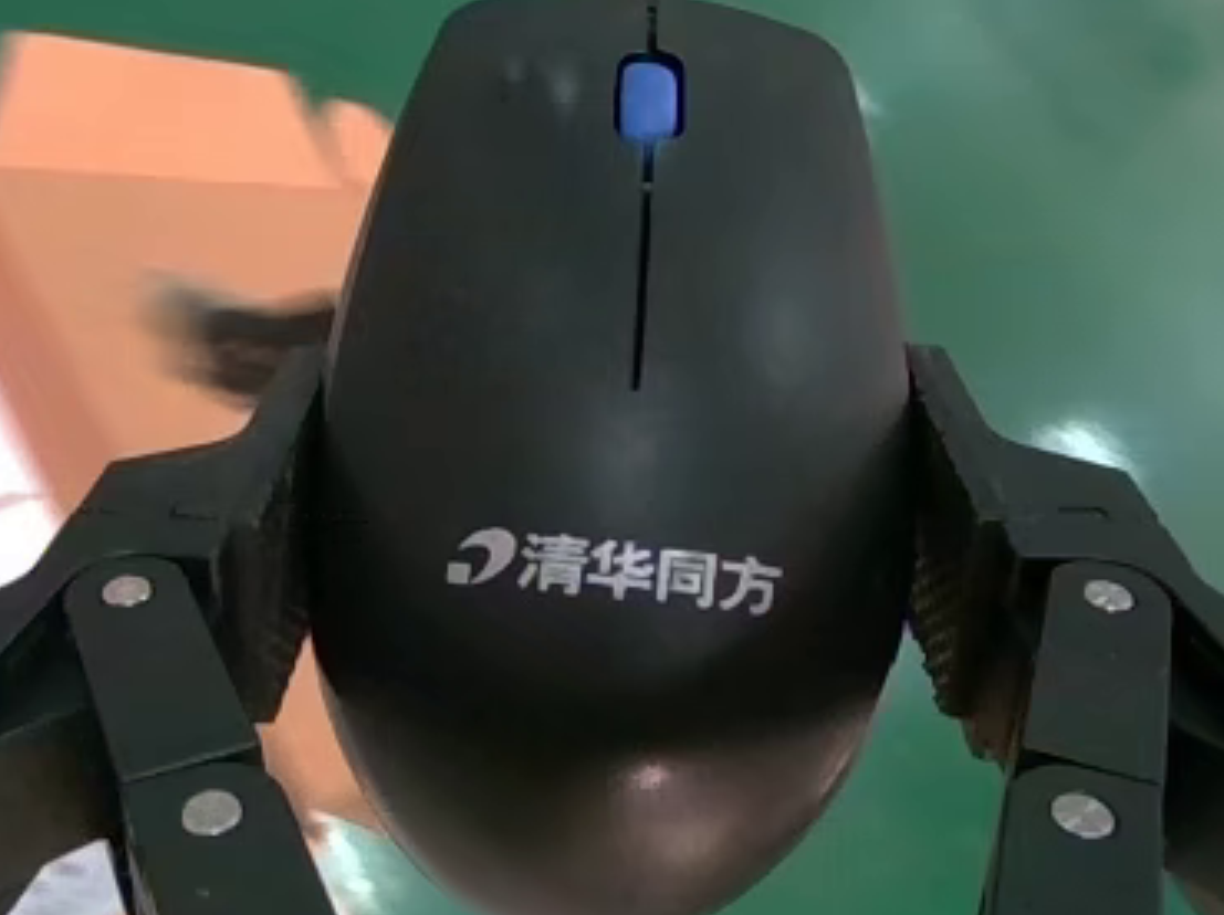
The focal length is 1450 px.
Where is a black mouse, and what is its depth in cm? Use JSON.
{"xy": [612, 442], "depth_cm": 12.4}
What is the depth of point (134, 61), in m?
0.47
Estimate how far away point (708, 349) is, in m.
0.13
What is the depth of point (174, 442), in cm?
40.1
